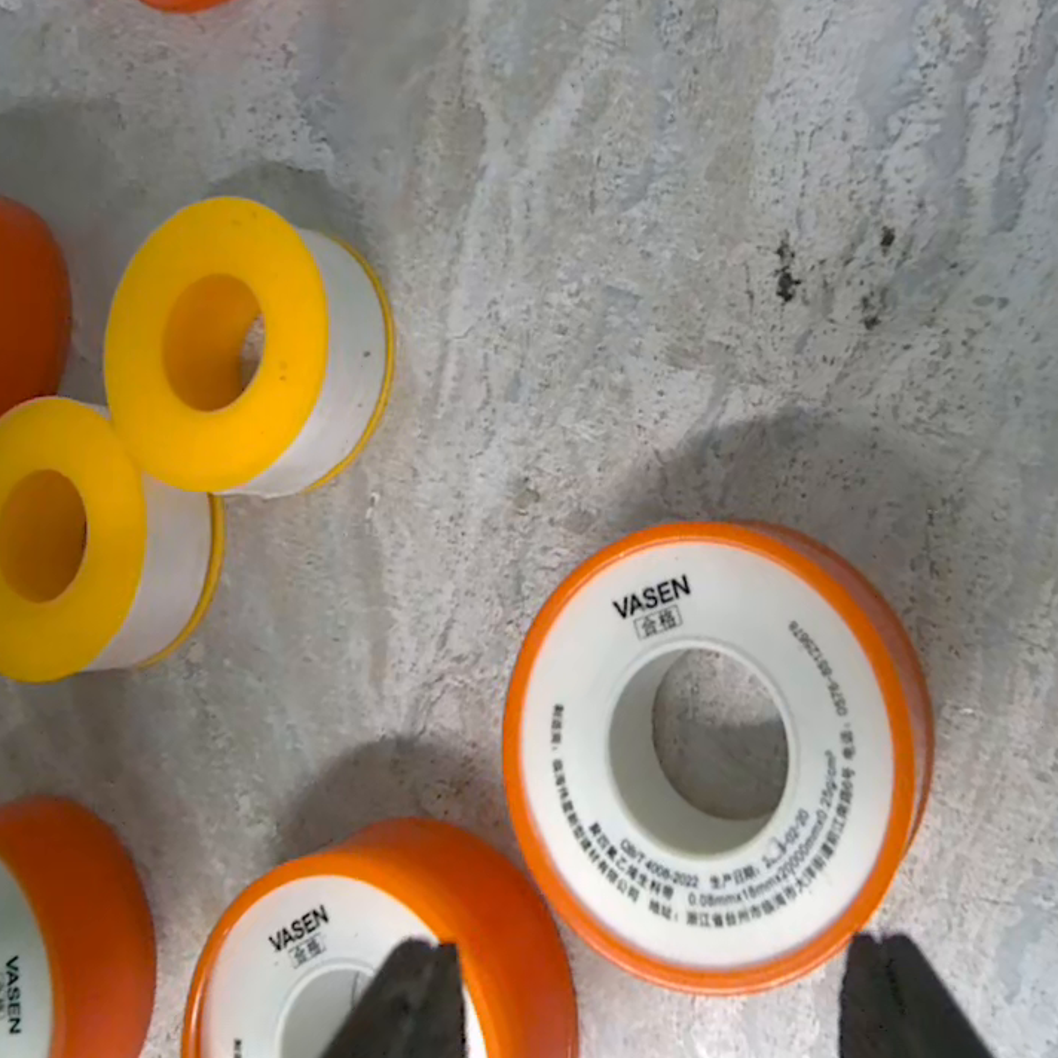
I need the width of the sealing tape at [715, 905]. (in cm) 6.9 cm.
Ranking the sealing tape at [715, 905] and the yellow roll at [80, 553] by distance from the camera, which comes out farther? The yellow roll.
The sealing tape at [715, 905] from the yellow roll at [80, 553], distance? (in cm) 16.2 cm.
